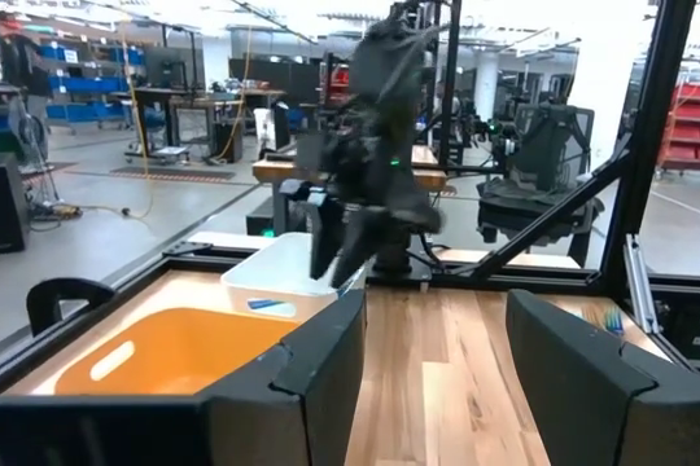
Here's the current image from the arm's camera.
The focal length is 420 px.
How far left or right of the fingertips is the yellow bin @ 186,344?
My estimate is 23.3 centimetres to the left.
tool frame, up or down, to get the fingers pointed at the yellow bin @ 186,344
Go down.
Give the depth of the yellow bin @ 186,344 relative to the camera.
The depth is 42.6 centimetres.
